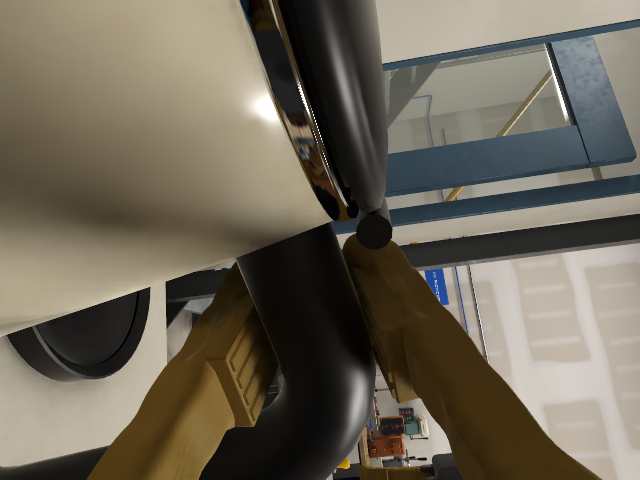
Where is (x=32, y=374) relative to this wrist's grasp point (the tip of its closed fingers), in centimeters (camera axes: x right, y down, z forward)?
(-20.4, 8.2, 19.4)

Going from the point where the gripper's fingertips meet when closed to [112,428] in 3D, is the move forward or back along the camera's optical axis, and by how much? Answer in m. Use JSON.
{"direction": "forward", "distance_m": 0.279}

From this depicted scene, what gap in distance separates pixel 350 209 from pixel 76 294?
50 mm

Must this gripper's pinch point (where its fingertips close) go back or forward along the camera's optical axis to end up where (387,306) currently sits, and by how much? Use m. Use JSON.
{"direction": "back", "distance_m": 0.035}

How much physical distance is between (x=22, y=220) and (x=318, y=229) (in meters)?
0.06

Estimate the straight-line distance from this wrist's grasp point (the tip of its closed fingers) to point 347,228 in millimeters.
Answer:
1488

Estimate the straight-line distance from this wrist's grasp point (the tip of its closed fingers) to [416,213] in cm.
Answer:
150.5

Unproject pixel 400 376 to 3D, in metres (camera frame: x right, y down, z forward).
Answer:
(0.017, 0.029, 0.099)

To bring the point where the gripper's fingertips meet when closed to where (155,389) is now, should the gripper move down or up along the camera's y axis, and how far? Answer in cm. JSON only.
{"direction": "down", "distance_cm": 1.7}

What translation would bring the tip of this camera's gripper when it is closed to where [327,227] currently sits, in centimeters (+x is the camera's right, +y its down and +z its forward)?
(0.2, -1.6, -3.2)

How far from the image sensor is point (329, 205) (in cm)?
7.3

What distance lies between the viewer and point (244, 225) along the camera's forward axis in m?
0.07

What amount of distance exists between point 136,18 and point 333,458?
4.03 inches

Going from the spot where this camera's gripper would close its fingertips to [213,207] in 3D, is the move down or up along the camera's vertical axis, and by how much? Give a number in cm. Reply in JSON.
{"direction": "up", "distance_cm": 1.8}

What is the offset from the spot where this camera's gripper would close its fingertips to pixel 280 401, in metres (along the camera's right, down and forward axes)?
(-0.009, 0.027, -0.019)

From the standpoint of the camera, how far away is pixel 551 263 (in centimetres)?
738.5

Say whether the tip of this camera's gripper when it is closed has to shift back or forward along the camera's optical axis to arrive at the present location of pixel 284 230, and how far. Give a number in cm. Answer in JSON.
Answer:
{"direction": "back", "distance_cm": 5.4}

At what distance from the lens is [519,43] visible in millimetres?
694

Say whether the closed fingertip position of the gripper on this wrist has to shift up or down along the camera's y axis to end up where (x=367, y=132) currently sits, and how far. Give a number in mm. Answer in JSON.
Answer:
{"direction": "up", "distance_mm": 28}

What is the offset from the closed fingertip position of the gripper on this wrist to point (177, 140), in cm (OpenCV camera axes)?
(-1.6, -2.5, -8.1)
